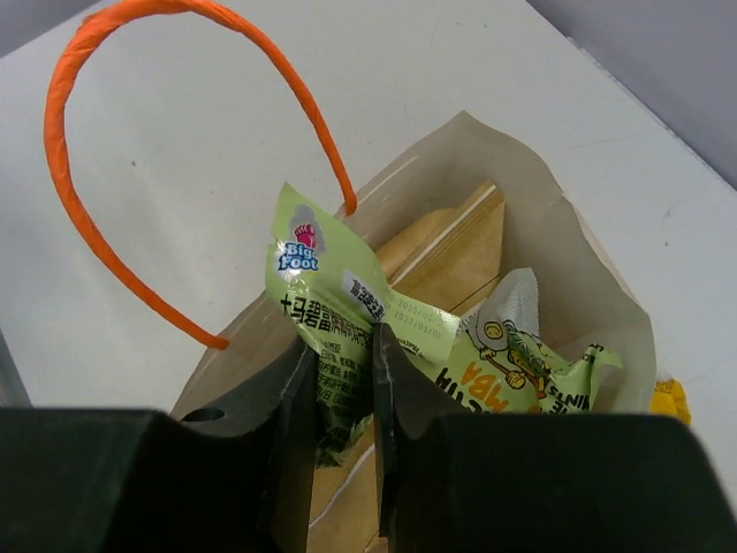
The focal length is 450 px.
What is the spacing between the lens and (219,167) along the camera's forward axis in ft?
1.663

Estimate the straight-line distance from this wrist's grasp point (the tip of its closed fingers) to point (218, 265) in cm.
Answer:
36.0

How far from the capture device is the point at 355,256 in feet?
0.432

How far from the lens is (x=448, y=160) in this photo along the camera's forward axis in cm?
21.1

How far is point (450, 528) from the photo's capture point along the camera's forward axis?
30mm

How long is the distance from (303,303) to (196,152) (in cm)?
46.9

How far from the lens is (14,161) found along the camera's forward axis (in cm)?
53.3

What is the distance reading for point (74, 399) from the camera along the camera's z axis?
1.466 feet

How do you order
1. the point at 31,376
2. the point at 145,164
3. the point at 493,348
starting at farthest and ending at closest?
the point at 145,164
the point at 31,376
the point at 493,348

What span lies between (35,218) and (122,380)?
0.743 ft

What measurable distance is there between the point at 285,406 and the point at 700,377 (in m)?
0.456

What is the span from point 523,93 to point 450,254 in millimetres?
364

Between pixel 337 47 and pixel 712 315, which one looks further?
pixel 337 47

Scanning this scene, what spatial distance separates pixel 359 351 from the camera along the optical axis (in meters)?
0.126

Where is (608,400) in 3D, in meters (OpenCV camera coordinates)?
(0.099, 0.048, 0.185)

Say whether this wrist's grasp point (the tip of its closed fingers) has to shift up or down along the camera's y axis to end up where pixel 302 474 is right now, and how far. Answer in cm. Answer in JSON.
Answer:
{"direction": "down", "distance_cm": 2.1}

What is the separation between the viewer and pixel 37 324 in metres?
0.472

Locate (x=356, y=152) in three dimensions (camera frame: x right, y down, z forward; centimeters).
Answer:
(-1.4, -14.4, 49.7)

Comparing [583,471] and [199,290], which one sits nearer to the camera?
[583,471]

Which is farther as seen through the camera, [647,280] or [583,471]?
[647,280]

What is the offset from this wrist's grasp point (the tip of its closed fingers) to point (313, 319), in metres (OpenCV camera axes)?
(-0.008, -0.007, -0.036)

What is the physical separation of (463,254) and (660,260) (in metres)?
0.317

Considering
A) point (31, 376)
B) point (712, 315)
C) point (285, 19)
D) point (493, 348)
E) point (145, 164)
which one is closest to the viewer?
point (493, 348)

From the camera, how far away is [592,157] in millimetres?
472

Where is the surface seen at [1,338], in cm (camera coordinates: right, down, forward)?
(-38.9, 5.8, 47.2)

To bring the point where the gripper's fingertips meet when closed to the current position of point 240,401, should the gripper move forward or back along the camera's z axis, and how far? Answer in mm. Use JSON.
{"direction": "back", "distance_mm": 67}

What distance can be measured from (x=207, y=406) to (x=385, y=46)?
1.798ft
